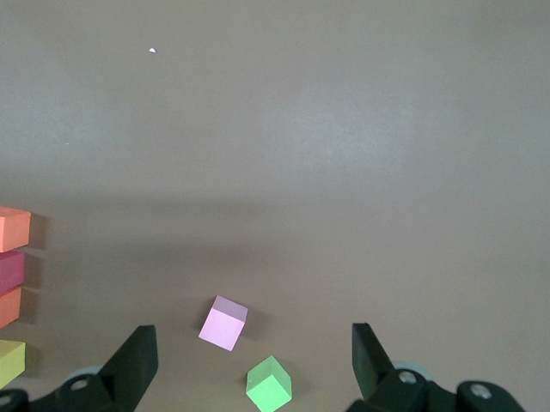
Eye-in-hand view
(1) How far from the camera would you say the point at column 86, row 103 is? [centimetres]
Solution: About 57.8 centimetres.
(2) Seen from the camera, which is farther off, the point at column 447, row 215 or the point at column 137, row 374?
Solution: The point at column 447, row 215.
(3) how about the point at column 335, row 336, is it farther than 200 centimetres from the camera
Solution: No.
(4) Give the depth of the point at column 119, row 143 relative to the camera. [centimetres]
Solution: About 58.7 centimetres.
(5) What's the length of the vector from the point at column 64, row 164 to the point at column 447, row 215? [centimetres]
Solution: About 69.6 centimetres.
